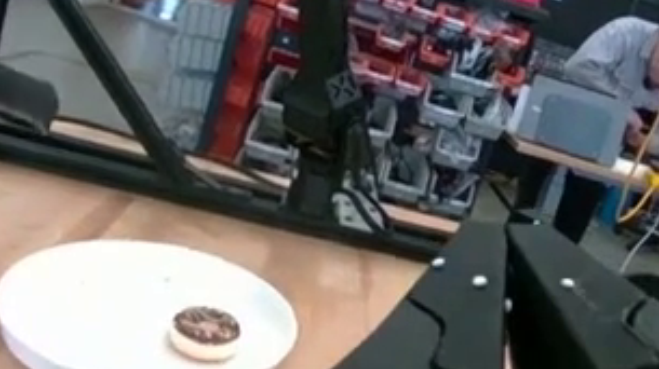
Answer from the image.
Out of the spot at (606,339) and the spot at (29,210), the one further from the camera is the spot at (29,210).
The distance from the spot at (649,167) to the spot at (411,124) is 0.84 m.
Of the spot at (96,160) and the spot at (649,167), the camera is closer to the spot at (96,160).
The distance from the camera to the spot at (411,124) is 2.31 m.
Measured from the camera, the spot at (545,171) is 2.43 m away.
